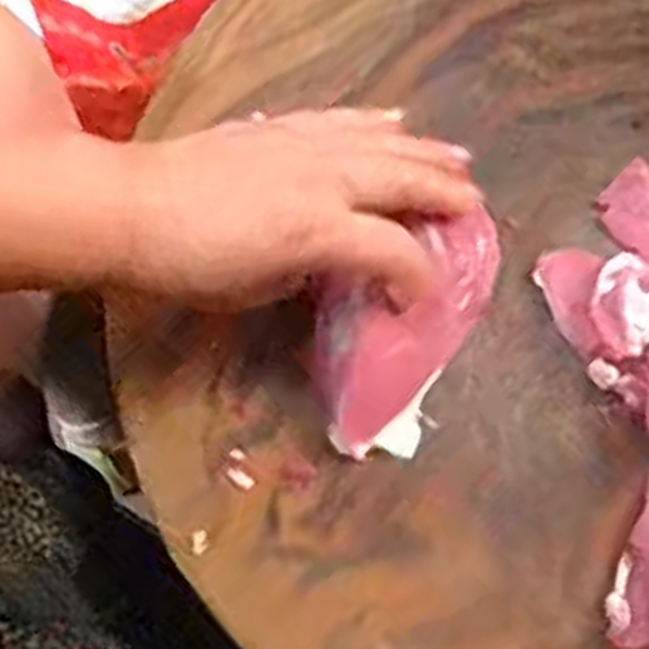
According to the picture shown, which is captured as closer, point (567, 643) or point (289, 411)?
point (567, 643)

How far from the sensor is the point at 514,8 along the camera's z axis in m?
0.555

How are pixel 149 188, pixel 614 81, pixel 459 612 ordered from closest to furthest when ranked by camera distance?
pixel 149 188
pixel 459 612
pixel 614 81

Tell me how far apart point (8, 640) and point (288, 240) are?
0.180 meters

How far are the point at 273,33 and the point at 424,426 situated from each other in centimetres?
21.6

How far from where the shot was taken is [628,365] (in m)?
0.474

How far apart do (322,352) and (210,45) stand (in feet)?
0.599

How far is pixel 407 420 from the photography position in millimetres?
485

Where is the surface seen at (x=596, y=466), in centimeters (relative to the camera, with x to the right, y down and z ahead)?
(12.1, 6.3, 47.7)

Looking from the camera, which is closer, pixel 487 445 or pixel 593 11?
pixel 487 445

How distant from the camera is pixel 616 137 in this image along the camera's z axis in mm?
531

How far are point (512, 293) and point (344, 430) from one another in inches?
4.08

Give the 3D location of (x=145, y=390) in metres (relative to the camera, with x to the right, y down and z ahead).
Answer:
(-0.079, 0.030, 0.494)

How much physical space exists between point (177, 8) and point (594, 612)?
0.423 metres

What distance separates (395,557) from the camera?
1.540 ft

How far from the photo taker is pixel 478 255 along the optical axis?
0.500 m

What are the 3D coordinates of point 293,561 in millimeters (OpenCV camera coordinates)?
(-13, 101, 466)

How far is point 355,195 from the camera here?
0.441 metres

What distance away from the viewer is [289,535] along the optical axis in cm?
47.0

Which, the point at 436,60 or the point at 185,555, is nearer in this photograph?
the point at 185,555

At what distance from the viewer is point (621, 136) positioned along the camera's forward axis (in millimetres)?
531

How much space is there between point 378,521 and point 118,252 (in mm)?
164

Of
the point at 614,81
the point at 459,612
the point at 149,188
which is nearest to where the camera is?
the point at 149,188
